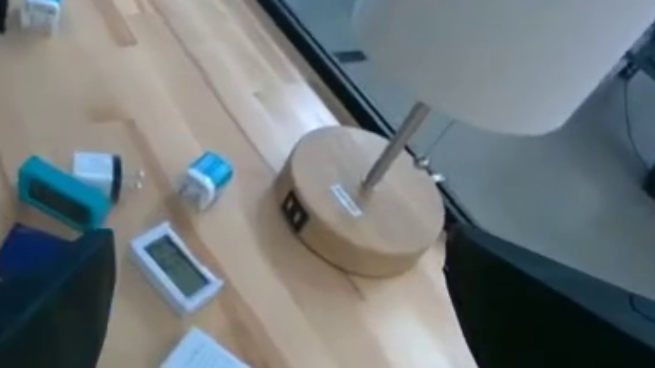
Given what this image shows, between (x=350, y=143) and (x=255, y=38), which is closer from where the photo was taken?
(x=350, y=143)

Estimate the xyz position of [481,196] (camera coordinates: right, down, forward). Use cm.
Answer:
(56.8, 4.5, 221.0)

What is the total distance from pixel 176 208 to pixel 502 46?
0.25 meters

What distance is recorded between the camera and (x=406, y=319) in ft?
1.46

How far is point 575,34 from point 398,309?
0.785 ft

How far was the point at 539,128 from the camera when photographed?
347mm

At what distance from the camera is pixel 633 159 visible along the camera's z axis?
2920mm

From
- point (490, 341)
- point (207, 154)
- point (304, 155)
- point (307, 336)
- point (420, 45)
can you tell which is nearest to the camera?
point (490, 341)

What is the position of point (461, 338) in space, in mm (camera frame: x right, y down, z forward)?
(101, 119, 457)

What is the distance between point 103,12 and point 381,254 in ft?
1.20

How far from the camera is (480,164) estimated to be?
2.35m

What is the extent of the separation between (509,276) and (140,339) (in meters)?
0.30

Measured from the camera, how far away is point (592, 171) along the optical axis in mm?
2677

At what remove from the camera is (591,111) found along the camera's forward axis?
3098 mm

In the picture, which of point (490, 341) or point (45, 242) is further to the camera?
point (45, 242)

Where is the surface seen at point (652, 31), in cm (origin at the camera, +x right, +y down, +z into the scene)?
(160.6, -76.9, 302.5)

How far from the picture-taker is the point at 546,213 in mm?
2304

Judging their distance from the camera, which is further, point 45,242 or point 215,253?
point 215,253

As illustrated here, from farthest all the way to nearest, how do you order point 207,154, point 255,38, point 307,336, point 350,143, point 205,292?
point 255,38 > point 350,143 > point 207,154 > point 307,336 > point 205,292

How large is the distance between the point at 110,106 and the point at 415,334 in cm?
31.0

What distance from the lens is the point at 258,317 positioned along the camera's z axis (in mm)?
388

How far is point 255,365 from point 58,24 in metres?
0.37

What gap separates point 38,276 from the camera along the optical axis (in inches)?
3.04
